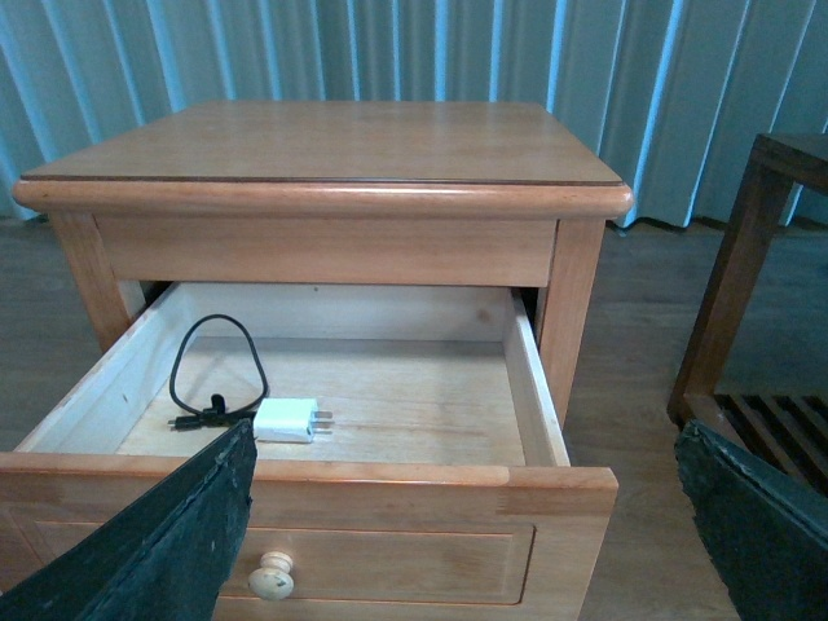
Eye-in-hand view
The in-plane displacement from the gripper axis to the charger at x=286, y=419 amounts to 4 inches to the left and 8 inches down.
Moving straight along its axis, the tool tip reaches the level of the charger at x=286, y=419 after 9 inches.
